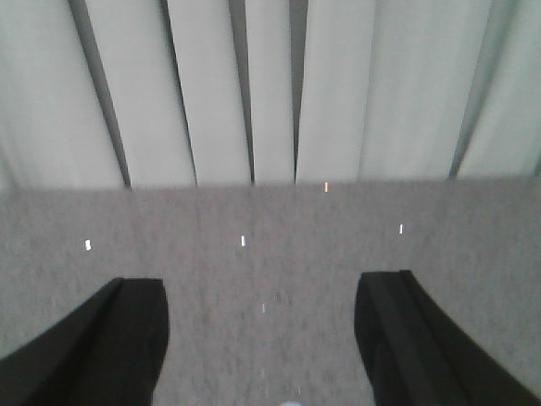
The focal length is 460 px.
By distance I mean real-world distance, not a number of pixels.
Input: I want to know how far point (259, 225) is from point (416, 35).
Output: Roughly 30.5 cm.
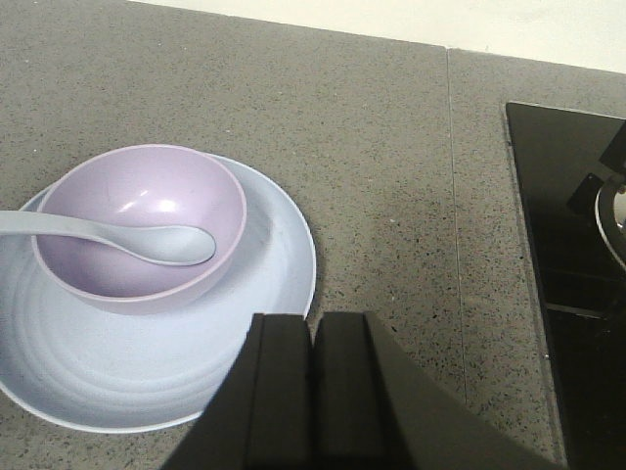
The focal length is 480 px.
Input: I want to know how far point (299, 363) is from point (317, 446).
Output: Roughly 2.0 cm.
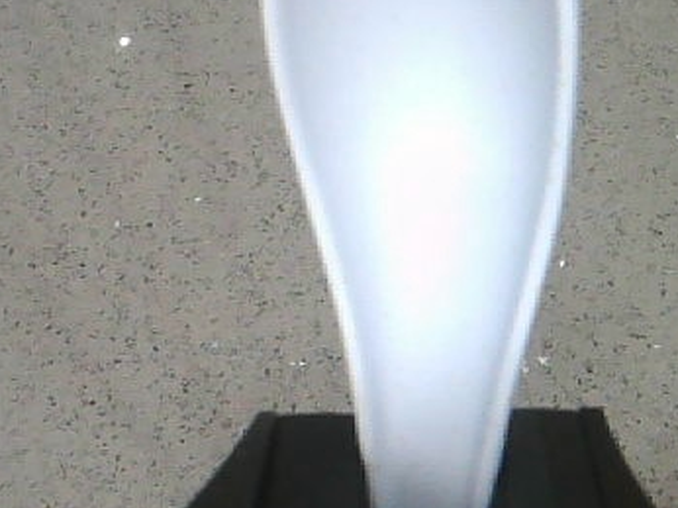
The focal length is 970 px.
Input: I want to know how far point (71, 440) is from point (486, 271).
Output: Roughly 30.3 cm.
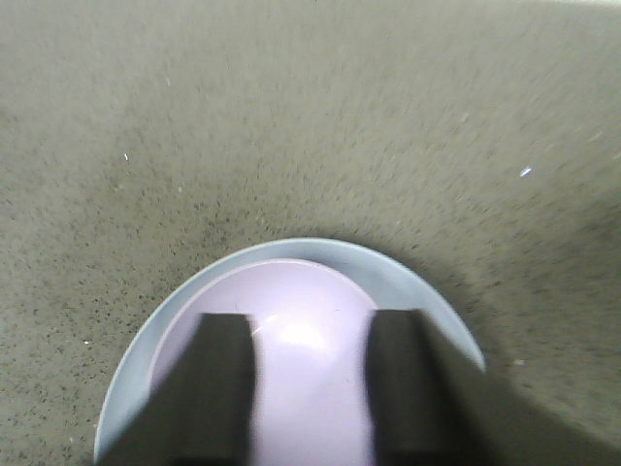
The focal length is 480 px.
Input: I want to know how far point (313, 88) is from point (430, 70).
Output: Roughly 10.0 cm.
